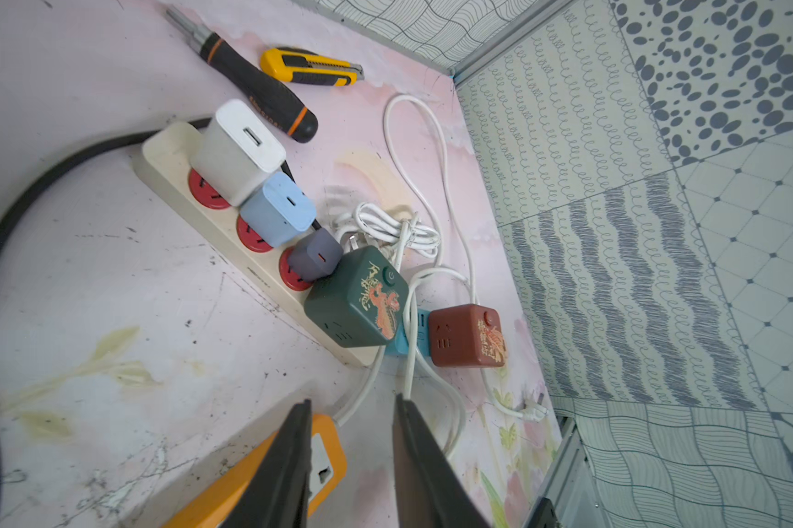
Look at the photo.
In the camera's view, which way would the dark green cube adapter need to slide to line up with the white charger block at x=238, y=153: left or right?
left

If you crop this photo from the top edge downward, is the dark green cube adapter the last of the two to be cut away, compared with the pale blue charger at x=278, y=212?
yes

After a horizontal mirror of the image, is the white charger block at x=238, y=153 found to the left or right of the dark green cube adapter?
right

